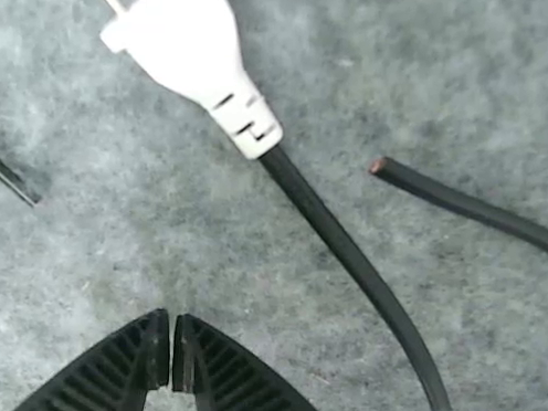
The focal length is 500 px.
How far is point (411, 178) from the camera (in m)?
0.105
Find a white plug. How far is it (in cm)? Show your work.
Location: (179, 31)
Opposite edges: (167, 87), (230, 7)
Apparent span = √((230 − 167)² + (87 − 7)²) = 102 px
Real span ≈ 1.8 cm
Distance = focal length × real span ÷ apparent span = 500 × 1.8 ÷ 102 = 8.8 cm
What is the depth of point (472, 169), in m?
0.110
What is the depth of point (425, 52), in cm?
10.1
